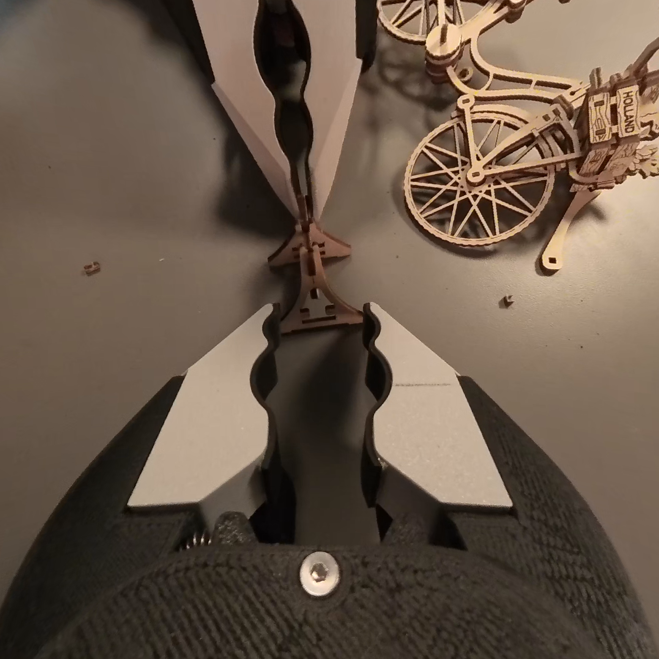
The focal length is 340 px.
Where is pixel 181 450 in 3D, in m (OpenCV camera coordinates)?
(-0.032, 0.026, 0.072)

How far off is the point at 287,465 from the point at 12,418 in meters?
0.121

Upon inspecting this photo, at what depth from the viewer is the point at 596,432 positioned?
13.8 centimetres

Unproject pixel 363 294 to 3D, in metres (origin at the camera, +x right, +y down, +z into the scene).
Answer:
(0.015, -0.015, 0.160)

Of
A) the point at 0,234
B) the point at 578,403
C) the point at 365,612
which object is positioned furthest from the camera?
the point at 0,234

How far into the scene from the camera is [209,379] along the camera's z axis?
92 millimetres

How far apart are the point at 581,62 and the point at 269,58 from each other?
182 mm

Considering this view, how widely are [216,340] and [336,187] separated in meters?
0.099

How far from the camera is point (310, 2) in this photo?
5.15 inches

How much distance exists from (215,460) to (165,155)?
0.183m

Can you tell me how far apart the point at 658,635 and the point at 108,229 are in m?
0.281

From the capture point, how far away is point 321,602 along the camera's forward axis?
0.046m

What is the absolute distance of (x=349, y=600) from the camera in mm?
46

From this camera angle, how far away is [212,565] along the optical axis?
0.050 meters

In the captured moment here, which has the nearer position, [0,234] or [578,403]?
[578,403]

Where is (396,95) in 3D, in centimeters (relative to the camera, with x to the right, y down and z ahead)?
(3.7, -13.3, 19.9)

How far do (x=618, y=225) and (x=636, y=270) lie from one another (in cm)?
2.5

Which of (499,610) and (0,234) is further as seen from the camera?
(0,234)

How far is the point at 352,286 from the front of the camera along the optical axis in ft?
0.529

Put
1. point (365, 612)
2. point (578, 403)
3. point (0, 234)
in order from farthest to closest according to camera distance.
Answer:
point (0, 234)
point (578, 403)
point (365, 612)

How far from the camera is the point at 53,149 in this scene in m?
0.190

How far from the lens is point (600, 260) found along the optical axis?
0.164m
